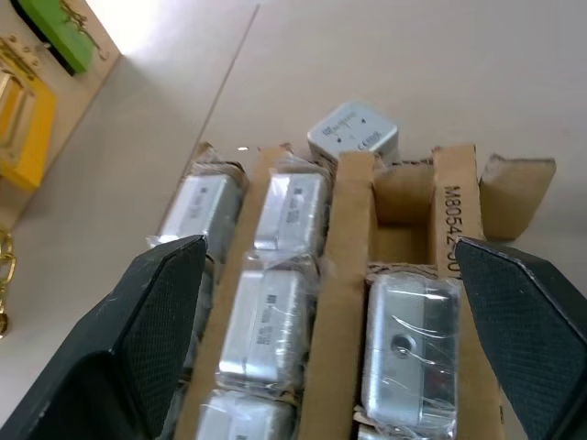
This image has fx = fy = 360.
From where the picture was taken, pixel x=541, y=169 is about 0.138 metres away.
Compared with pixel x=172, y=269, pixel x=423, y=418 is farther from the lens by 0.028 metres.
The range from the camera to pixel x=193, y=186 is 0.172 metres.
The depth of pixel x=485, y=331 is 0.086 metres.
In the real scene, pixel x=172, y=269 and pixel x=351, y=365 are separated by 0.078 metres, point to point.
